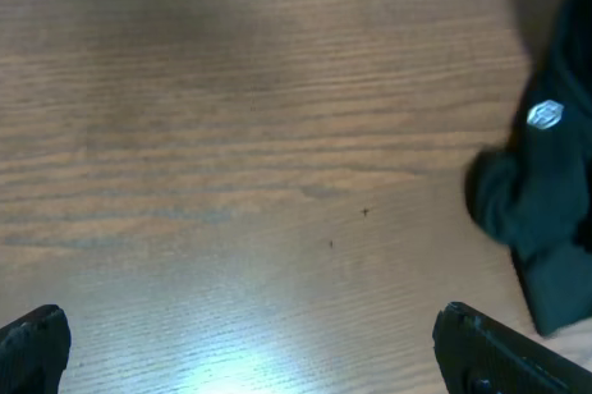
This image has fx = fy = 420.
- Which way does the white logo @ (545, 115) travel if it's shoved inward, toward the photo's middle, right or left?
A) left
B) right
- A
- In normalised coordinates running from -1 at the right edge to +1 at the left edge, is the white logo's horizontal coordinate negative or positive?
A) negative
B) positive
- A
